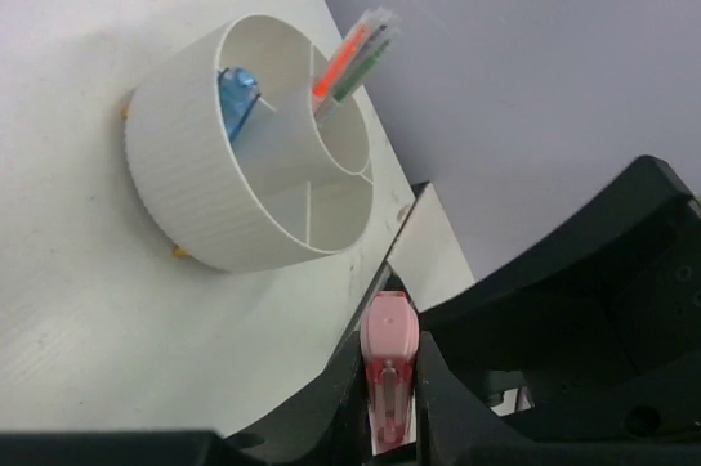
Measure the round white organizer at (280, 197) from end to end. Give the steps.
True size ≈ 13.3 cm
Edges: (181, 51), (319, 256)
Size in the image = √((319 - 181)² + (256 - 51)²) = 247 px
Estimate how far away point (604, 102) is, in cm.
58.2
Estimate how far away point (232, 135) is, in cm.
26.7
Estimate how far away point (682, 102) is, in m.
0.562
